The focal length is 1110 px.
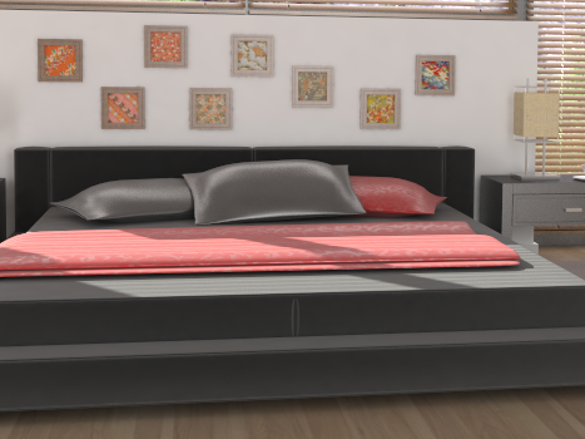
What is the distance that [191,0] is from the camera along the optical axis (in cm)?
566

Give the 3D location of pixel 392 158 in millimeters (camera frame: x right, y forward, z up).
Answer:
(482, 5329, 292)

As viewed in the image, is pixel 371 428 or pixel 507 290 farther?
pixel 507 290

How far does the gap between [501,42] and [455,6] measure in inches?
16.6

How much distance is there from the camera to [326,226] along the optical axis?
4256 millimetres

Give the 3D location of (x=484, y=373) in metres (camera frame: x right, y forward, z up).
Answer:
(0.54, 3.14, -0.43)

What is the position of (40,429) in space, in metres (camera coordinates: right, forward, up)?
(-0.65, 3.04, -0.55)

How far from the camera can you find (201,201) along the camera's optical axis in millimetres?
4703

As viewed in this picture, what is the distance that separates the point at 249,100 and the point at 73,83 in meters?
0.83

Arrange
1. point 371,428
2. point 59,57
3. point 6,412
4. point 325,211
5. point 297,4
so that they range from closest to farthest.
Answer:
point 371,428 → point 6,412 → point 325,211 → point 59,57 → point 297,4

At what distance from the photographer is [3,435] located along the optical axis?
3.00 m

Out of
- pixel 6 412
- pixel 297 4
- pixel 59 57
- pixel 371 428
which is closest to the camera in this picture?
pixel 371 428

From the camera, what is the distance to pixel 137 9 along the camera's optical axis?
5563mm

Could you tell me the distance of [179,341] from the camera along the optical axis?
10.4ft

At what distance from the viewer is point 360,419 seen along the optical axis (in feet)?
10.1

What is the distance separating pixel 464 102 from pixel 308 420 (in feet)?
9.23

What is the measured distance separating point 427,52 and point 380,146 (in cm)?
54

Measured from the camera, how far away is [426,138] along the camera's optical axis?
552 centimetres

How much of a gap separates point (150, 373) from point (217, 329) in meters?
0.25

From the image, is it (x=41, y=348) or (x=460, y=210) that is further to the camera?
(x=460, y=210)

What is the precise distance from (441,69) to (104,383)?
2976 millimetres

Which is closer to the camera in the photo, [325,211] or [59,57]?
[325,211]

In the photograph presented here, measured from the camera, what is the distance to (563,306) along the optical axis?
329cm
